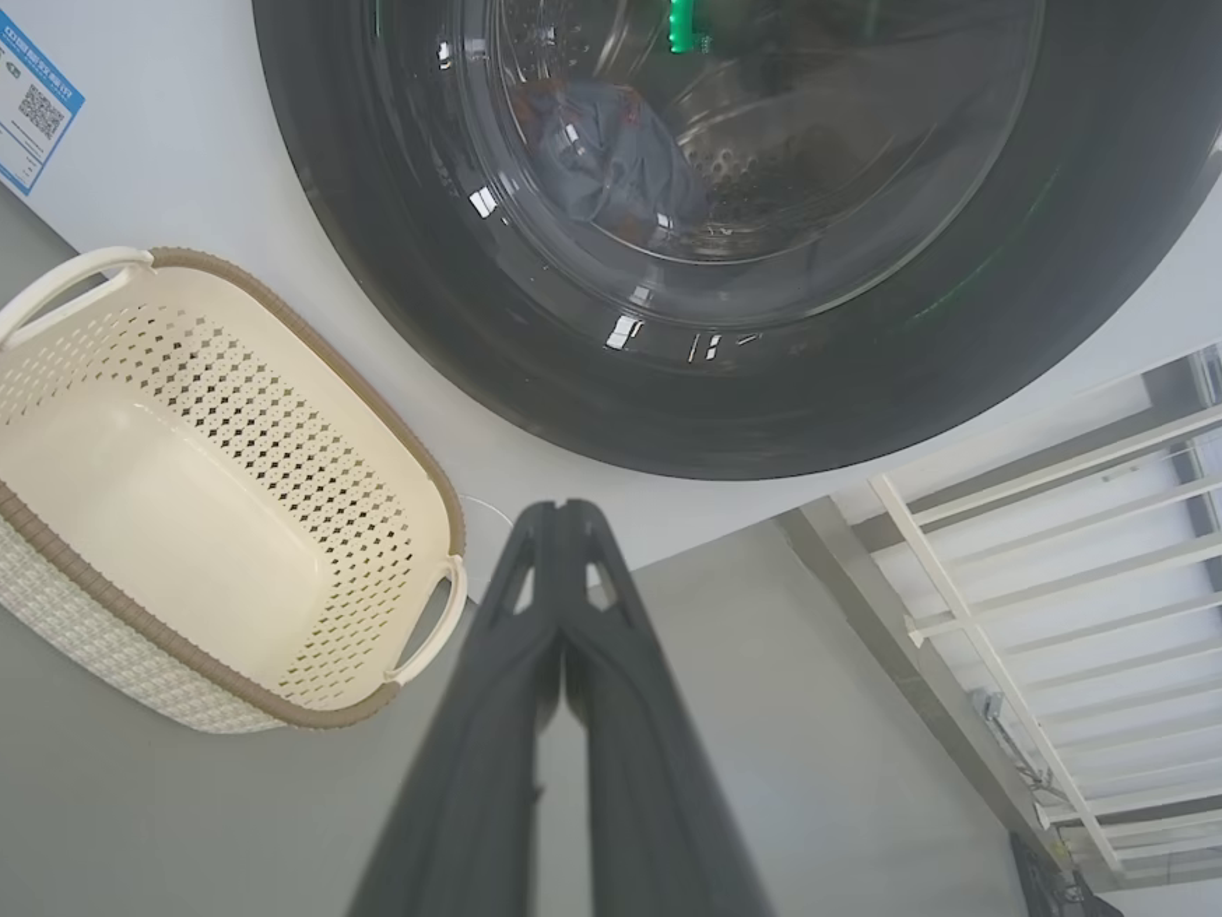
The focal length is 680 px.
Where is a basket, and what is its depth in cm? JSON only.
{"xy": [197, 513], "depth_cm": 51.0}
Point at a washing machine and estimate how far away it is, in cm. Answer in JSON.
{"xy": [533, 178], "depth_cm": 46.5}
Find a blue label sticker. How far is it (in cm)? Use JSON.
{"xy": [17, 101], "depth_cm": 43.6}
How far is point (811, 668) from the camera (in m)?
1.364
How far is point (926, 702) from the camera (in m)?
1.743
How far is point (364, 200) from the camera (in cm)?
39.9
